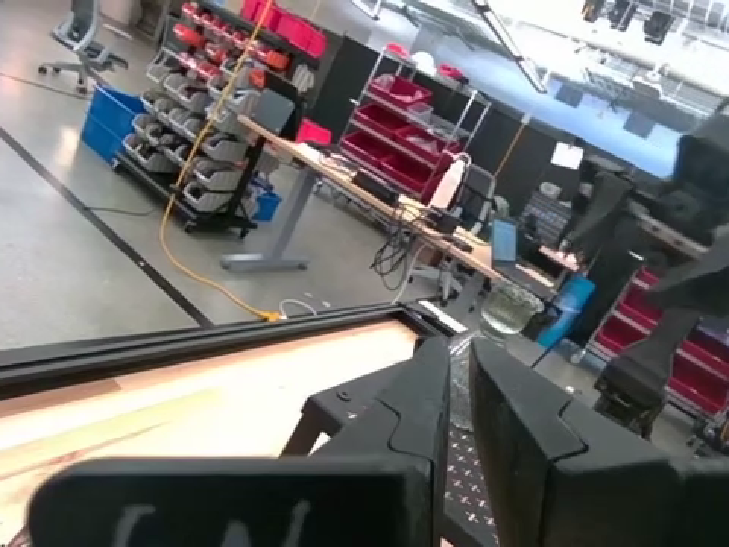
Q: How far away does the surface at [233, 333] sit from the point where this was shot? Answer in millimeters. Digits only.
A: 542
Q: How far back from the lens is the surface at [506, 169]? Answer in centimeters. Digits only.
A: 440.6
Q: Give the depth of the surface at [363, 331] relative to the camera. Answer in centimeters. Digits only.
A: 73.5
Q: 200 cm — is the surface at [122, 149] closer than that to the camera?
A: Nope
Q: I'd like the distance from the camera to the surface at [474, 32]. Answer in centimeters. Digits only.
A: 510.2
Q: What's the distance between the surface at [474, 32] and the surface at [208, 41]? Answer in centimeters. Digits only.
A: 308.0
